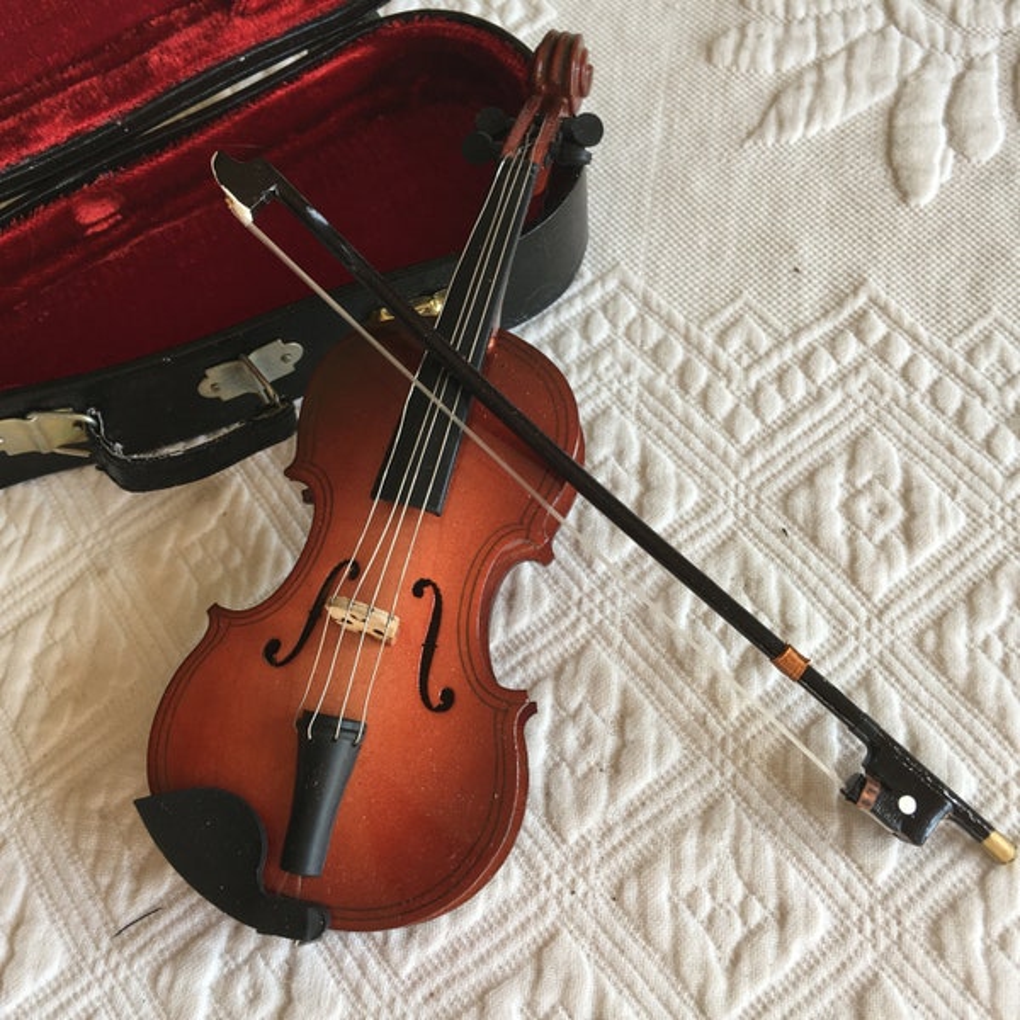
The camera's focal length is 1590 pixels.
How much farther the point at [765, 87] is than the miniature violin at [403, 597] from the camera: 8.4 centimeters.
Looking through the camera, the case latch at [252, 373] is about 33.5 centimeters away.
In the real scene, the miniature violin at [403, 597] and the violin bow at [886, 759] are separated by 9.3 centimeters, point to point.
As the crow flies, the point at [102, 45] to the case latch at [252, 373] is 8.6 centimeters.
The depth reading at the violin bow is 28.9 centimeters.
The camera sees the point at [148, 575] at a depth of 33.8 centimeters.
